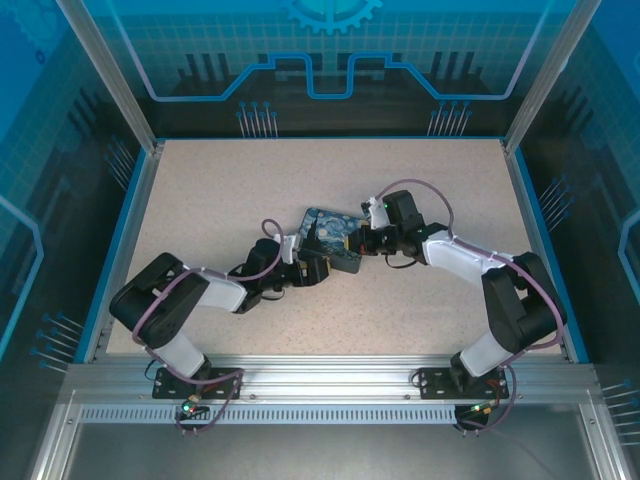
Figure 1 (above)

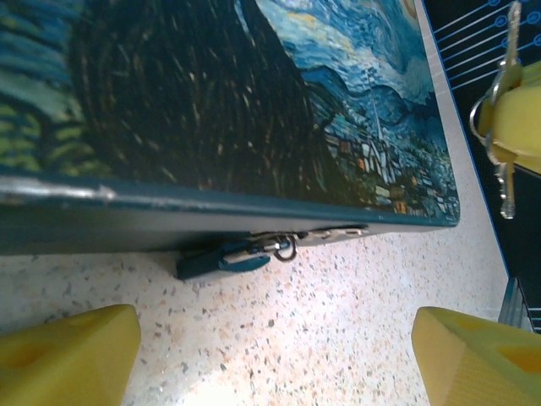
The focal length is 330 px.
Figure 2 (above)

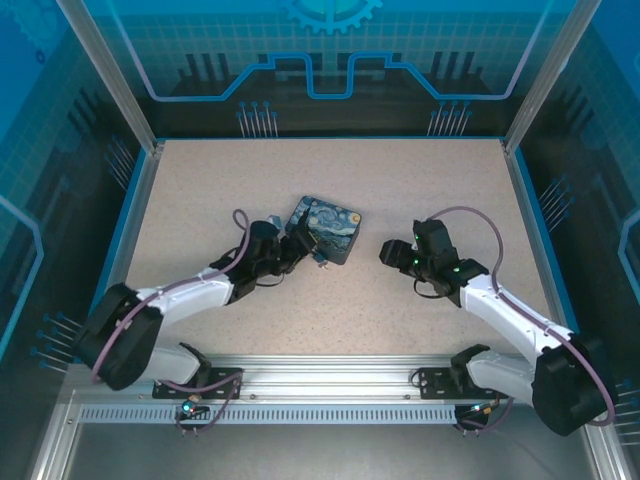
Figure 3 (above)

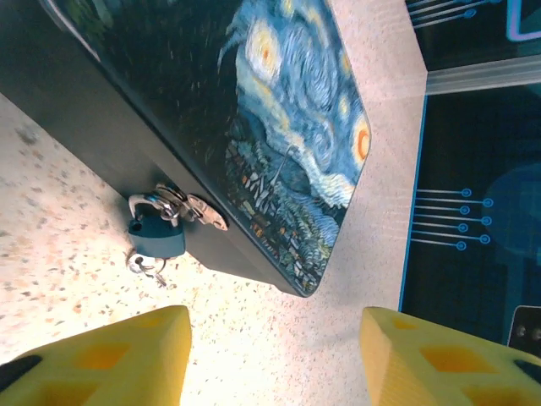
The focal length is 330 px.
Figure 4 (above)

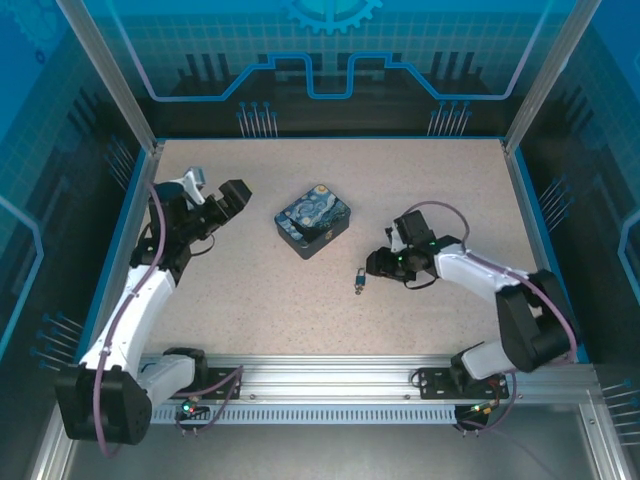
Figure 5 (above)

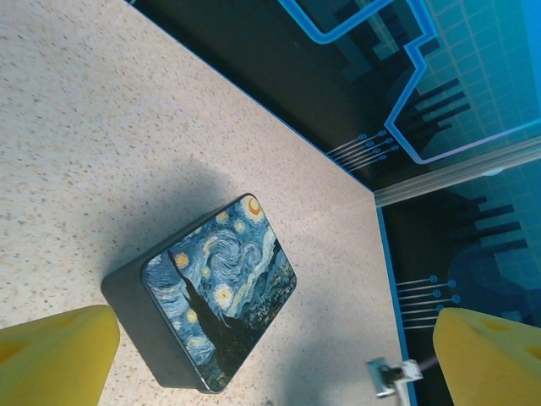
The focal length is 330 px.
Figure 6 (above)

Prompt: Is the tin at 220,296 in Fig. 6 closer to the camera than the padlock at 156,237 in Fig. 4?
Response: Nope.

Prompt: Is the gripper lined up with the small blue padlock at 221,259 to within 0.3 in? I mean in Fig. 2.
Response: Nope.

